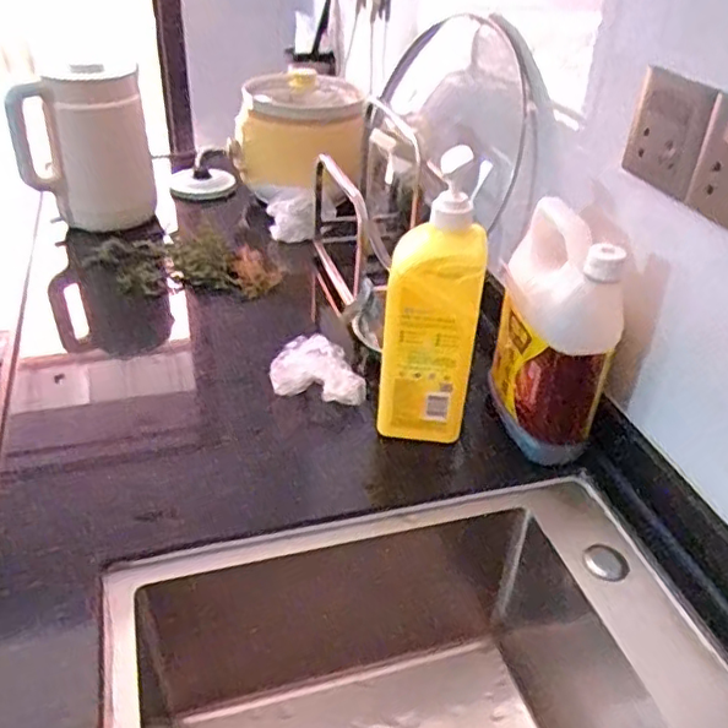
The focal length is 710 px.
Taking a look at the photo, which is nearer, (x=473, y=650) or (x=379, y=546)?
(x=379, y=546)

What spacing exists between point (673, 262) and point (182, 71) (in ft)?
4.382

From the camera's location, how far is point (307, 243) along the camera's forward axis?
106.0 cm

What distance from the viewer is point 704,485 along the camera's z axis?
60.4 cm

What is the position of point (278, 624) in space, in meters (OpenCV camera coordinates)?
(-0.079, 0.241, 0.653)

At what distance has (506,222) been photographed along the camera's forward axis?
0.821 m

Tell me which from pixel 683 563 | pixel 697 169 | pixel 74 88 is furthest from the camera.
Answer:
pixel 74 88

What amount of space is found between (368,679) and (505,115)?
0.818 m

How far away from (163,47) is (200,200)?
40.6 centimetres

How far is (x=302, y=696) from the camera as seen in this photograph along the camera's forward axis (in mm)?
692

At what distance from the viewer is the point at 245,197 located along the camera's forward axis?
4.062 ft

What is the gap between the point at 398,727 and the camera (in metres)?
0.680

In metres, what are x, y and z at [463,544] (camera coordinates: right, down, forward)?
(0.094, 0.169, 0.661)

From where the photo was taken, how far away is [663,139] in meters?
0.571

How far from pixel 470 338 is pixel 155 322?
54.3 cm

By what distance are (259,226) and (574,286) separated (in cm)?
77.1

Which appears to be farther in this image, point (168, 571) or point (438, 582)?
point (438, 582)

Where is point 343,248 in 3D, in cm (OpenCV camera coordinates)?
(-3.1, -17.8, 108.2)

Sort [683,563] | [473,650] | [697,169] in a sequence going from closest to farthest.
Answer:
[697,169] < [683,563] < [473,650]

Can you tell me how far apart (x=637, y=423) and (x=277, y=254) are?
618mm

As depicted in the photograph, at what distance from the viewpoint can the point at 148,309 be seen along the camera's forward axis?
975 millimetres

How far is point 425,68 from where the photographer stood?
1007mm
